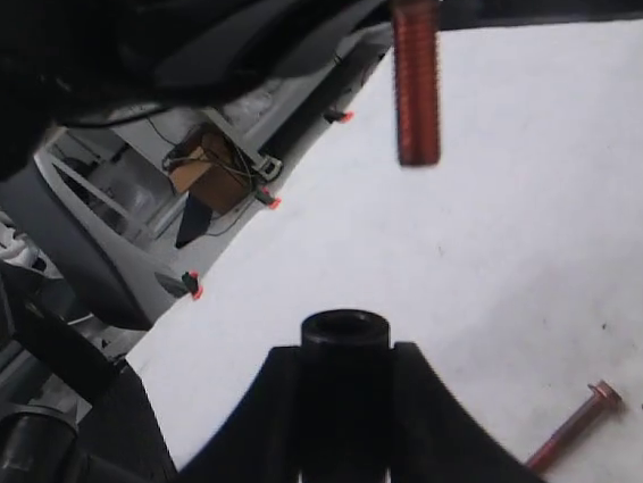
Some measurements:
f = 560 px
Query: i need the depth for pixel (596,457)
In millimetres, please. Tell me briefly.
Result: Pixel (596,457) has a depth from the camera of 319 millimetres.
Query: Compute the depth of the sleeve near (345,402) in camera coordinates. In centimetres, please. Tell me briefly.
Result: From where the picture was taken, the sleeve near (345,402) is about 10.3 centimetres away.
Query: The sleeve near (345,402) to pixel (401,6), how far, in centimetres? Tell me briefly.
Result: The direct distance between the sleeve near (345,402) and pixel (401,6) works out to 7.5 centimetres.
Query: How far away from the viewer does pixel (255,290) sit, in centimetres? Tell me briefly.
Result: The distance between the lens and pixel (255,290) is 64.8 centimetres.
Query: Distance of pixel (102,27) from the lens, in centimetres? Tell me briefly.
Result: From the lens, pixel (102,27) is about 13.4 centimetres away.
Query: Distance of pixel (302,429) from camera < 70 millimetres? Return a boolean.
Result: false
